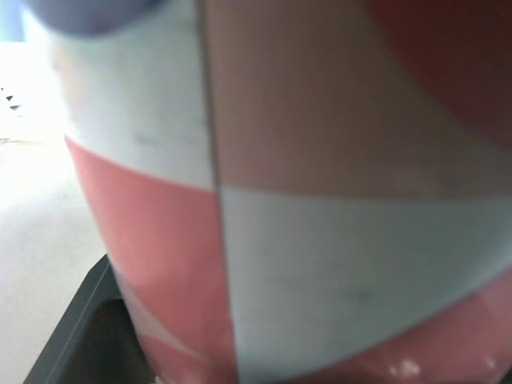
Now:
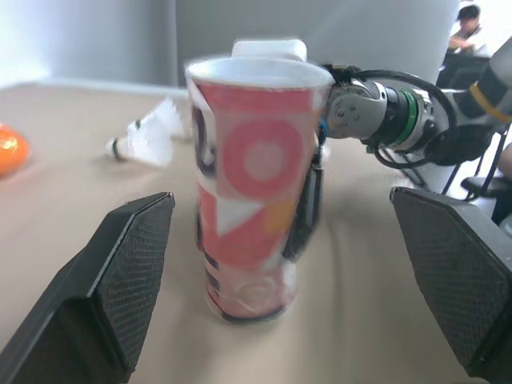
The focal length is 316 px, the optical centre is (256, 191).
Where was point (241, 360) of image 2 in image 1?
out of view
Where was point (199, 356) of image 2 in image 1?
out of view
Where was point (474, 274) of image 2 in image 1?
on the gripper
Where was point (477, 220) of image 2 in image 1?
moved
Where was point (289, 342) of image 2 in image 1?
out of view
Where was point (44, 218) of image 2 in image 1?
out of view
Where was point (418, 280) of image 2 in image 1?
on the gripper
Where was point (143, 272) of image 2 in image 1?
on the gripper
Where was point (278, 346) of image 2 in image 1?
out of view
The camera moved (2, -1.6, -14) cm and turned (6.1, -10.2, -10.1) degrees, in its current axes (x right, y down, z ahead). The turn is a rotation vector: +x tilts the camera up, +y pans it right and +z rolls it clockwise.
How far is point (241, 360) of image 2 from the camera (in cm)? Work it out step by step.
Same point in image 1: out of view, so can't triangulate
Depth ≈ 17.7 cm
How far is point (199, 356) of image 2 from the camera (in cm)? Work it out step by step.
Same point in image 1: out of view, so can't triangulate
Depth ≈ 17.6 cm
